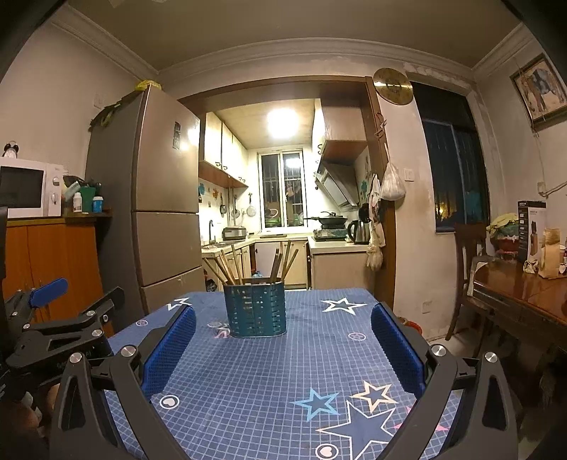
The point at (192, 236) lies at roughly 1.28 m from the camera.
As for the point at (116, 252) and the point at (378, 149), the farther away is the point at (378, 149).
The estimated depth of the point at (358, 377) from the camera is 0.31 m.
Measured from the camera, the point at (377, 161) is 1.41 m away.
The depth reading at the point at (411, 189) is 1.31 m.
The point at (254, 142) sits 3.24 m from the camera.
